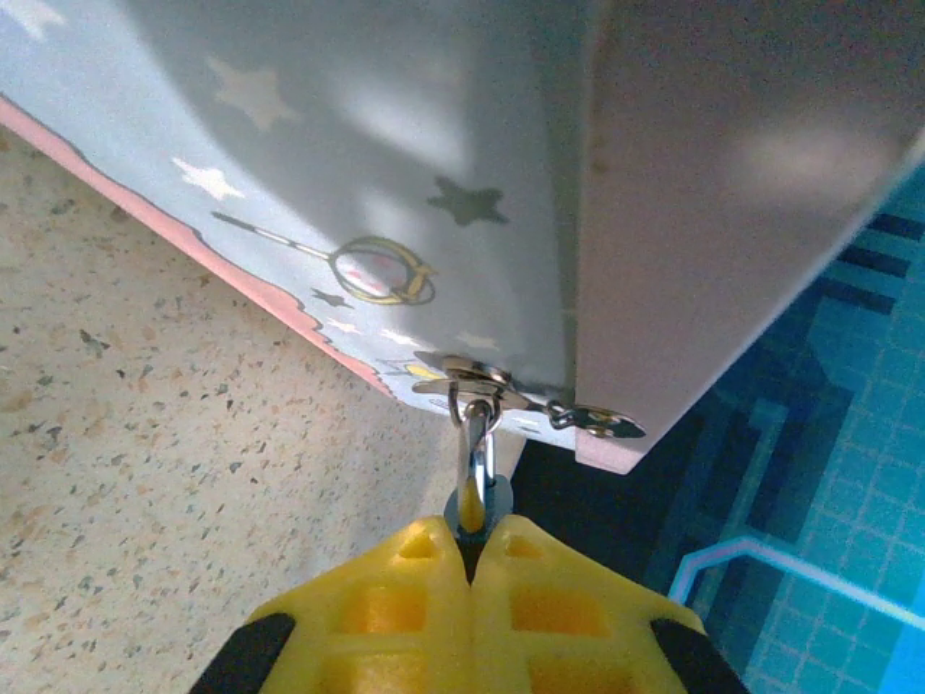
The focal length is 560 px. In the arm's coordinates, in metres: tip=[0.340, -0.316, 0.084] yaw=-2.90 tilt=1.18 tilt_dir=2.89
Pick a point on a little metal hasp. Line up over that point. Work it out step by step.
Little metal hasp: at (477, 383)
Where the gripper would land: (152, 398)
Gap right in the picture ≈ 0.029 m
Gap up in the picture ≈ 0.004 m
Picture right, in the arm's axes = (cos(yaw), sin(yaw)) = (cos(-2.90), sin(-2.90)) = (-0.971, -0.239)
Picture up, in the arm's axes = (-sin(yaw), cos(yaw)) = (0.239, -0.971)
Move = gap right × picture right + gap up × picture up = 0.029 × (-0.971, -0.239) + 0.004 × (0.239, -0.971) = (-0.027, -0.011) m
New position = tip + move = (0.340, -0.316) + (-0.027, -0.011) = (0.313, -0.327) m
Distance to move = √((-0.027)² + (-0.011)²) = 0.029 m
Lined up to begin with (within 0.02 m)? 0.029 ≥ 0.02, so no
